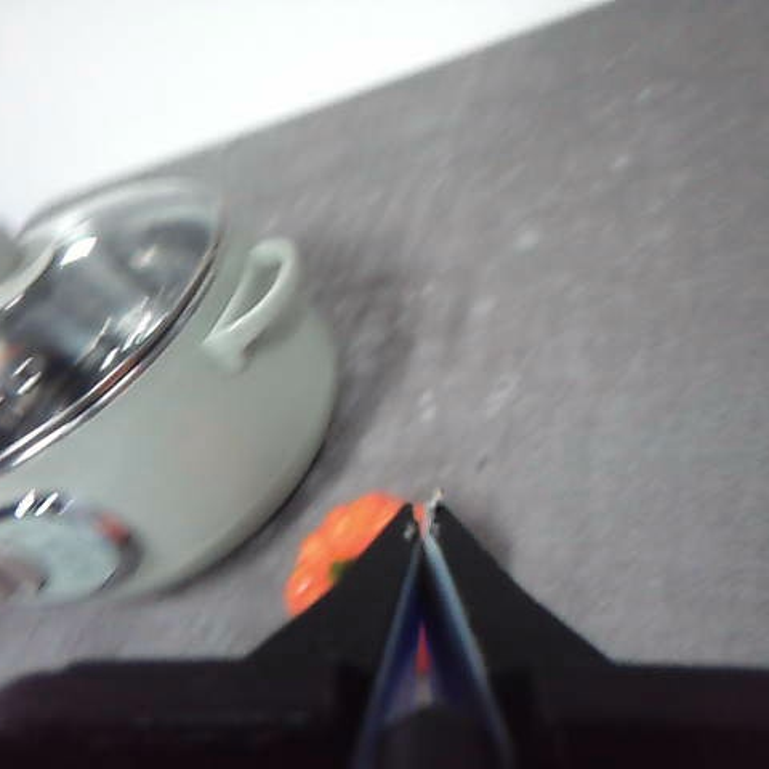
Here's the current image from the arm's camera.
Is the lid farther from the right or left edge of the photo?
Right

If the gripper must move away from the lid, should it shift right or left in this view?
Right

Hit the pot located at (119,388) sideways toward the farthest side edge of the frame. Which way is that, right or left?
Right

